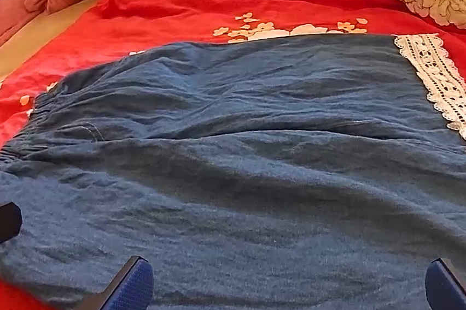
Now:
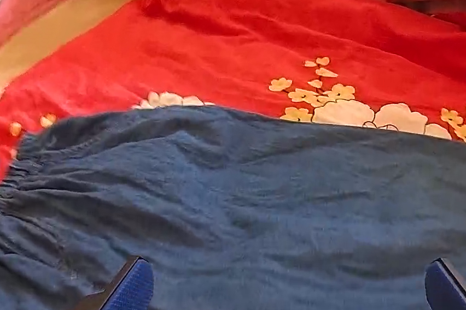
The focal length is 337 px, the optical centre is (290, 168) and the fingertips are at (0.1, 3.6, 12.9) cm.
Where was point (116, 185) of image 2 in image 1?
[127, 86]
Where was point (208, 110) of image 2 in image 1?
[177, 44]
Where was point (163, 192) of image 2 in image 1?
[160, 84]
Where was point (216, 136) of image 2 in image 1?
[186, 56]
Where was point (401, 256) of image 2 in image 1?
[319, 84]
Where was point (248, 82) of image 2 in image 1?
[196, 35]
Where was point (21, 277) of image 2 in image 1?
[61, 158]
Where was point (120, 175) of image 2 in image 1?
[129, 81]
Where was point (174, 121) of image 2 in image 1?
[156, 53]
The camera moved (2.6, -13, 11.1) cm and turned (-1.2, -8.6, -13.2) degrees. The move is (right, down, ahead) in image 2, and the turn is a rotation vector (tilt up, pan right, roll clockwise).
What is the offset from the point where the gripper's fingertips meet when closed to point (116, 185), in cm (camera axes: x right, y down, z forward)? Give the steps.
Match in image 1: (127, 86)
Lens distortion: too large to triangulate
Depth by eye ≈ 20.7 cm
Right of the camera ≈ -11.8 cm
Down from the camera ≈ 1.2 cm
Offset = (right, down, depth) − fingertips = (-11.8, 1.2, 20.7) − (0.1, 3.6, 12.9) = (-11.9, -2.4, 7.8) cm
Between the fingers? no
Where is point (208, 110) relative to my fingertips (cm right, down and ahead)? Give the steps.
Match in image 1: (177, 44)
Lens distortion: too large to triangulate
Depth by eye ≈ 26.4 cm
Right of the camera ≈ -6.6 cm
Down from the camera ≈ -4.7 cm
Offset = (right, down, depth) − fingertips = (-6.6, -4.7, 26.4) − (0.1, 3.6, 12.9) = (-6.7, -8.3, 13.5) cm
Between the fingers? no
